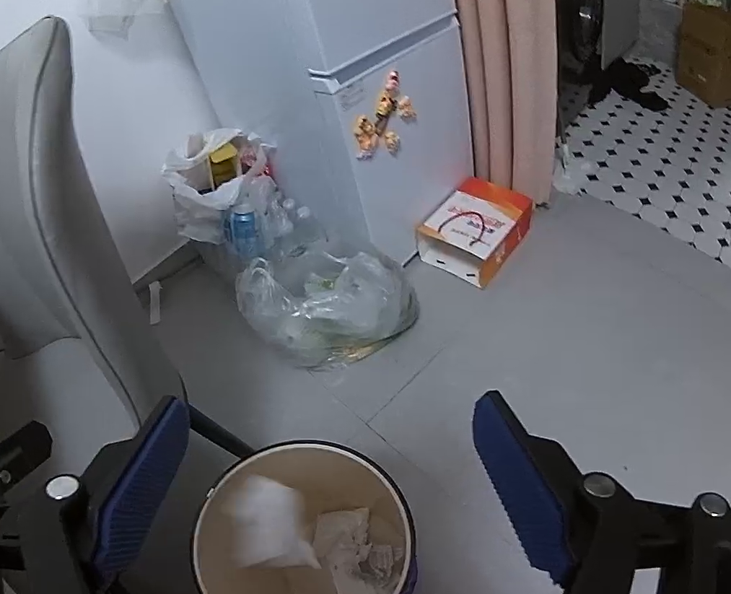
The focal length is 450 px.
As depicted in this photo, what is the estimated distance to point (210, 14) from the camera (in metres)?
0.778

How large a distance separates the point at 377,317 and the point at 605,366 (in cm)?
52.4

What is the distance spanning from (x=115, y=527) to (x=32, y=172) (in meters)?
0.356

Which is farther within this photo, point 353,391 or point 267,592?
point 353,391

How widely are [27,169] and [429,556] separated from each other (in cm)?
82.1

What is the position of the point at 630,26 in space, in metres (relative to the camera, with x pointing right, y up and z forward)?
(1.425, 1.373, 1.687)

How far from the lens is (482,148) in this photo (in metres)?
1.147

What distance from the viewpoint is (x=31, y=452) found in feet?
0.464

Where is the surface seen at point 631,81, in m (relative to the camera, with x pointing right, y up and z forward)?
(1.300, 1.002, 1.661)

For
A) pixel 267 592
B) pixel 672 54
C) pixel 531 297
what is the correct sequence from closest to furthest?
1. pixel 267 592
2. pixel 531 297
3. pixel 672 54

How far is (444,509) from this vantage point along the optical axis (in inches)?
29.84

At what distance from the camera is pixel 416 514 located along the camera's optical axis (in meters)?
0.761

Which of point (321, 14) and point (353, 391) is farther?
point (353, 391)

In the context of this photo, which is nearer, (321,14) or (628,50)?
(321,14)

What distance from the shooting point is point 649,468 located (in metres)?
0.706

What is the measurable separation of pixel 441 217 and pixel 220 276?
2.104ft

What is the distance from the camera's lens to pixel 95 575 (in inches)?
2.09

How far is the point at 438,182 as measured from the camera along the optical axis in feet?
3.635

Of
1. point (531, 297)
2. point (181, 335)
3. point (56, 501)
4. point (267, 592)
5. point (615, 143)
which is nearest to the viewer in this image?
point (56, 501)

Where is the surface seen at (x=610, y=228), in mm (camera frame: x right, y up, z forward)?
(711, 188, 1128)

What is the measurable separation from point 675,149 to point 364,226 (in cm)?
128.4

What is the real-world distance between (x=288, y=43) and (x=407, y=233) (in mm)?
555

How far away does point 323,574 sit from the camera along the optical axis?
0.572m
